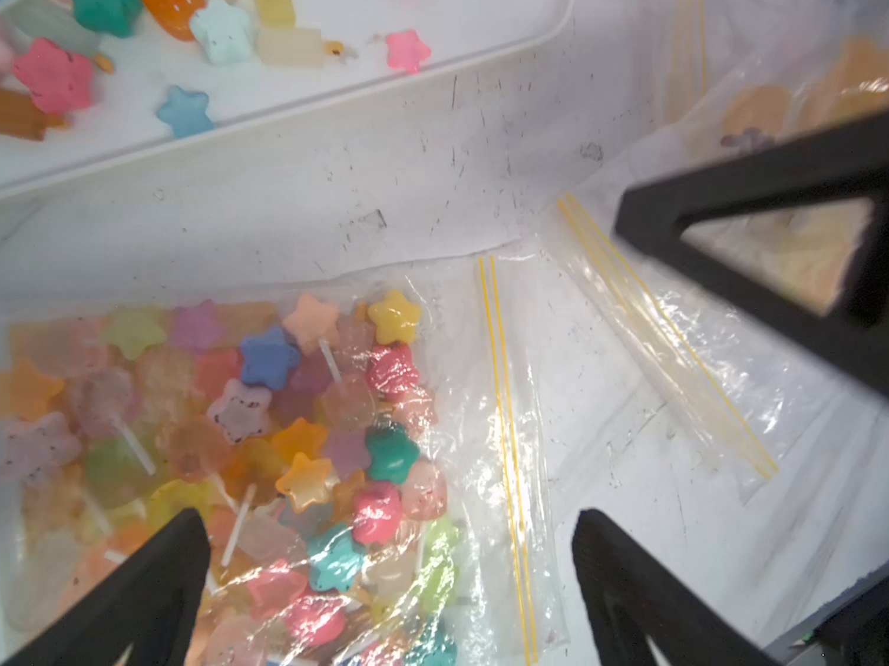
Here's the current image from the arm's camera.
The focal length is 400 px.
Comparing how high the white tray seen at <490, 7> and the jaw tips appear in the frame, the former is higher.
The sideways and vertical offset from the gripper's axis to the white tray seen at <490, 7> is 48 millimeters to the right and 125 millimeters up.
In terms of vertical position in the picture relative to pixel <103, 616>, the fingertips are further up.
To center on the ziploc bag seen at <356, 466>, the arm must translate left.
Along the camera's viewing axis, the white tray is 203 millimeters out.
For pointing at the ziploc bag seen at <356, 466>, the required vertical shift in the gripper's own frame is down.
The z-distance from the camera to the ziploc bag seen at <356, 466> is 165 millimeters.
